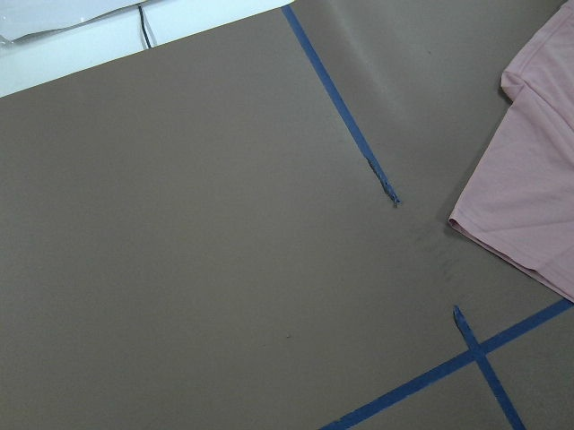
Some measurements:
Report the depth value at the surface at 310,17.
The depth is 45.9 centimetres.
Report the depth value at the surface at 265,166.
The depth is 40.3 centimetres.
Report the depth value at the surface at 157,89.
The depth is 42.1 centimetres.
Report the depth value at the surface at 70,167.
The depth is 39.1 centimetres.
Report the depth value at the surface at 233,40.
The depth is 44.4 centimetres.
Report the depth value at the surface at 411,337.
The depth is 36.3 centimetres.
